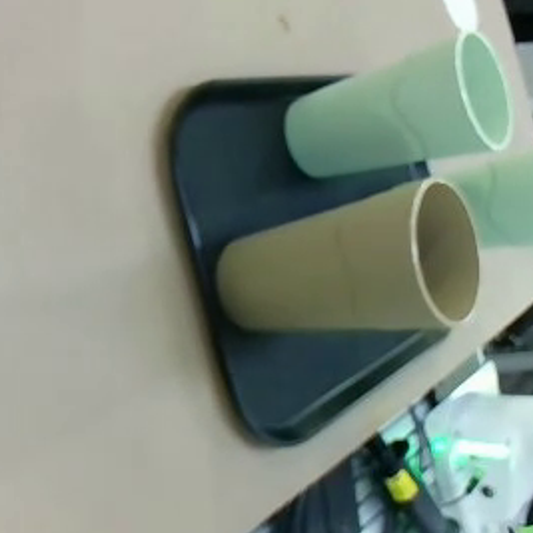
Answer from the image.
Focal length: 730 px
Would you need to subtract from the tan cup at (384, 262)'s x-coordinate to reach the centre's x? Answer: yes
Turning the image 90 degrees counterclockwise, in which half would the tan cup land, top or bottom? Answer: top
